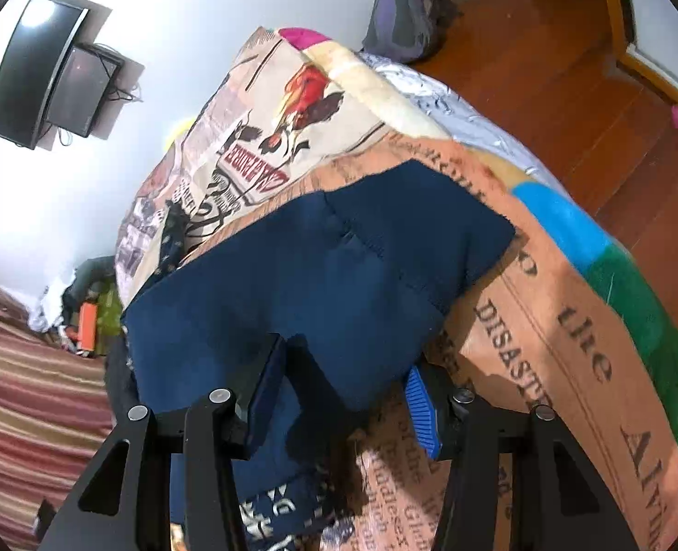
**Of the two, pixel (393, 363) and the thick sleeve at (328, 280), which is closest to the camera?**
Pixel (393, 363)

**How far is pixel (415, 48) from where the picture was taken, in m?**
0.813 meters

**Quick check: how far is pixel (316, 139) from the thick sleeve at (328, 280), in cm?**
25.1 centimeters

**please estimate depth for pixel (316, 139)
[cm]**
31.2 centimeters

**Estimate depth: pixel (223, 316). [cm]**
12.4 centimeters

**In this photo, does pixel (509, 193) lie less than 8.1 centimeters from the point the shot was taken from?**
No

